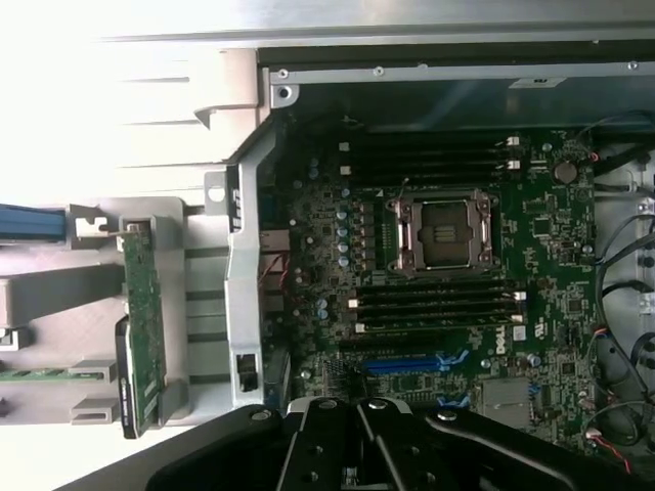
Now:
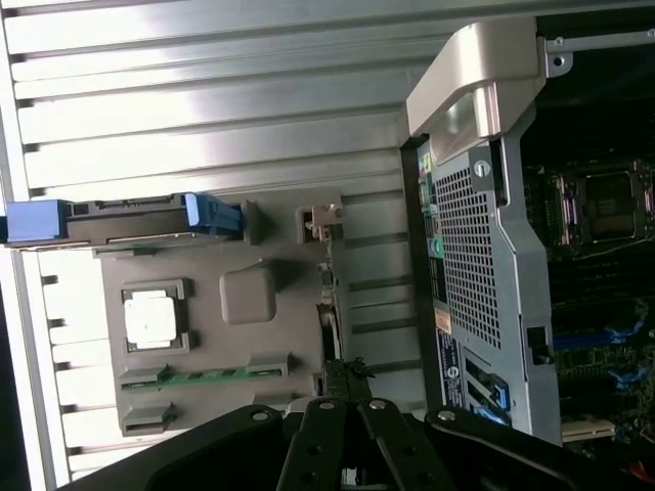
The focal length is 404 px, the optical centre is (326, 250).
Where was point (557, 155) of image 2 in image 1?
[396, 179]
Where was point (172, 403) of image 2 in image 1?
[3, 399]
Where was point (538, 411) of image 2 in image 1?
hidden
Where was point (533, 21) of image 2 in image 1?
[255, 53]
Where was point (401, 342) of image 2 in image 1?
hidden
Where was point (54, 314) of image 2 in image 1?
out of view
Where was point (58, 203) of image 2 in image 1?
out of view
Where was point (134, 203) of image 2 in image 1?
out of view
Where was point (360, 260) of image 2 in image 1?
[200, 270]
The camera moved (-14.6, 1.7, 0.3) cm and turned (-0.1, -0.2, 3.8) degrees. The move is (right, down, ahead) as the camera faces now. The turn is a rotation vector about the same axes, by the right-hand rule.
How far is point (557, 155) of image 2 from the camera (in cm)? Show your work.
Match in image 1: (396, 179)
Lens distortion: small
With the camera's turn undone = (396, 179) rotated by (0.1, 0.2, -3.8) degrees = (393, 174)
Shift in x = 393 - 557 = -164 px
Pixels from centre = 393 - 326 = 67 px
Depth = (focal length × move right - pixels from centre × move ahead) / shift = (404 × (-14.6) - 67 × 0.3) / (-164) = (-5898.4 - 20.1) / (-164) = -5918.5 / (-164) = 36.1 cm
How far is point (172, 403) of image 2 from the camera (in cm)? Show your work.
Match in image 1: (3, 399)
Lens distortion: small
With the camera's turn undone = (3, 399) rotated by (0.1, 0.2, -3.8) degrees = (16, 419)
Shift in x = 16 - 172 = -156 px
Pixels from centre = 16 - 326 = -310 px
Depth = (focal length × move right - pixels from centre × move ahead) / shift = (404 × (-14.6) - (-310) × 0.3) / (-156) = (-5898.4 - (-93)) / (-156) = -5805.4 / (-156) = 37.2 cm
